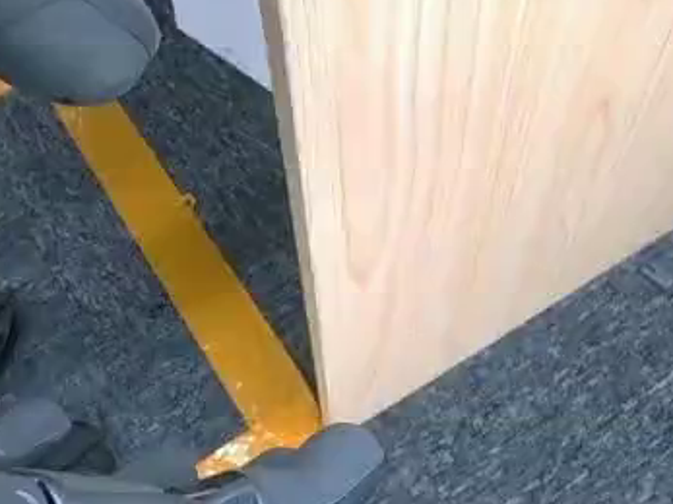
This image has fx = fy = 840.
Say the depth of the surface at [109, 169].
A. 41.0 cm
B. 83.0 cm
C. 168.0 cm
B
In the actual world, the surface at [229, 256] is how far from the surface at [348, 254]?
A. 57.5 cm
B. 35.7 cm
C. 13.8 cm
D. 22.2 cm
B
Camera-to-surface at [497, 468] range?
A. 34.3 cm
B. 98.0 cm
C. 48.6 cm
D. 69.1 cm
D
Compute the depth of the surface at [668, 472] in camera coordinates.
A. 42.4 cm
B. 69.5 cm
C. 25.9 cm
B
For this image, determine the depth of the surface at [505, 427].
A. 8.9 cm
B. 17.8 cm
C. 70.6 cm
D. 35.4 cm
C
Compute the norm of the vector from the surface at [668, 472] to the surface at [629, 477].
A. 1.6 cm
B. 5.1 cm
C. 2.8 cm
C
